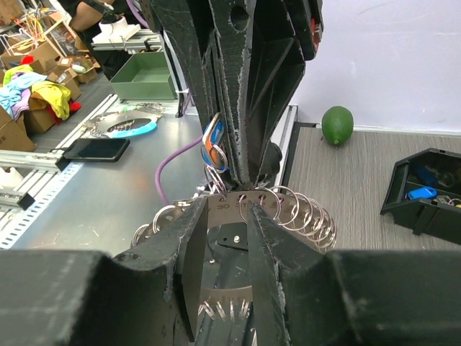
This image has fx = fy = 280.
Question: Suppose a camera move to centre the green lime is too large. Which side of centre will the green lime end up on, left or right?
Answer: Left

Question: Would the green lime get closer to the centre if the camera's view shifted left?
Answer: No

